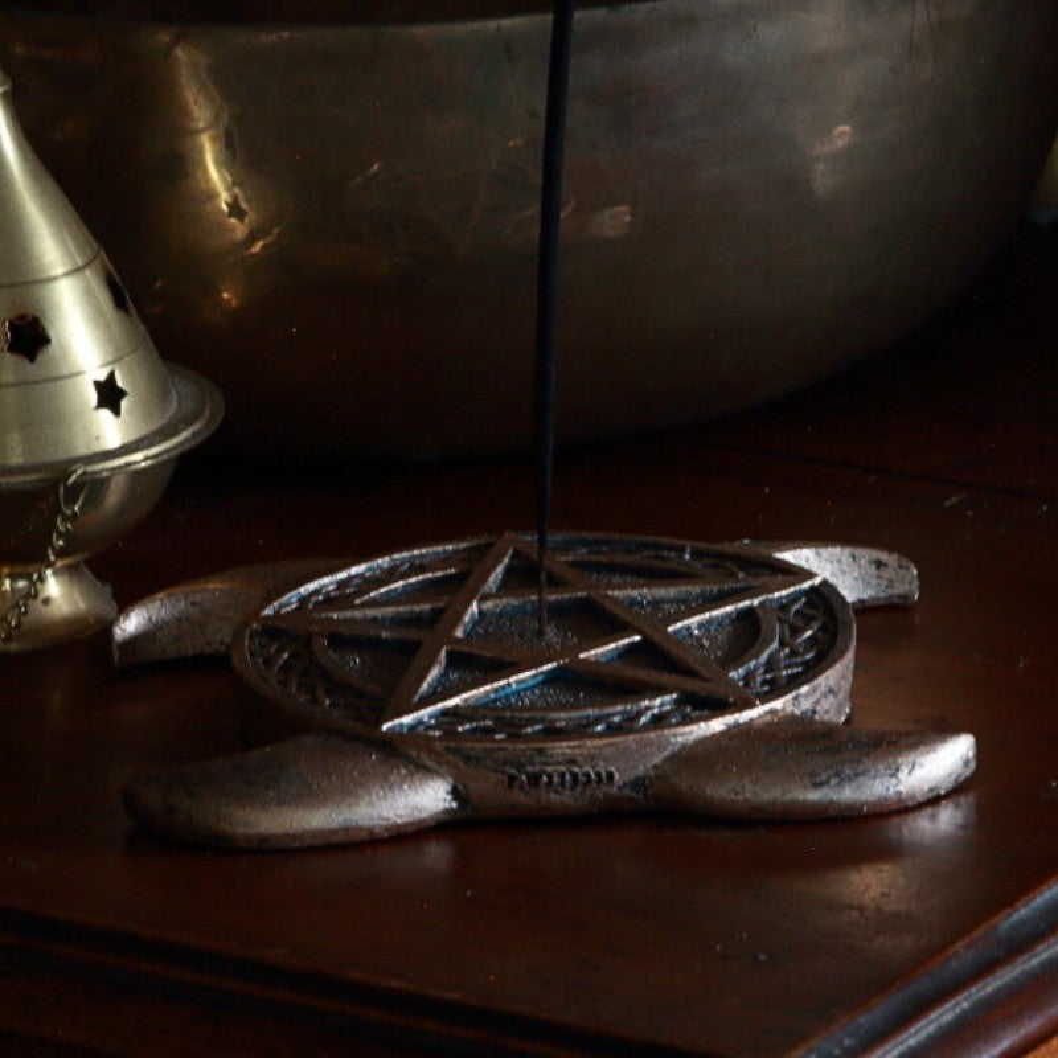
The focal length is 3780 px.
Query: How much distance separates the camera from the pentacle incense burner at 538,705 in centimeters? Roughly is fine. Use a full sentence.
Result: The camera's distance to the pentacle incense burner at 538,705 comes out to 47 centimeters.
